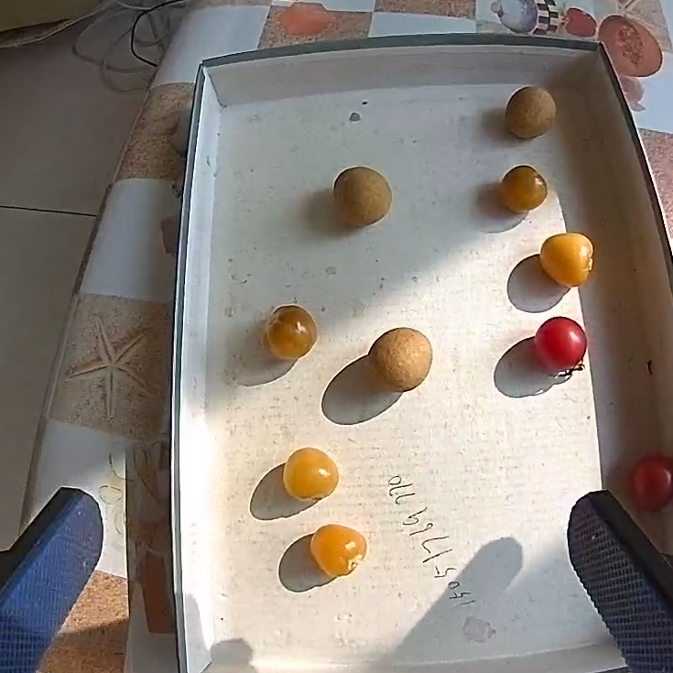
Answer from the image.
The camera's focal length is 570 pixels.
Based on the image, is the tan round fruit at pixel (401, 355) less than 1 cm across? Nope.
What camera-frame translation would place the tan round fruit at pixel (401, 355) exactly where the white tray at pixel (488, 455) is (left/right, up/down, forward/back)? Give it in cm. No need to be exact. Right: 4 cm, then down: 4 cm, then forward: 1 cm.
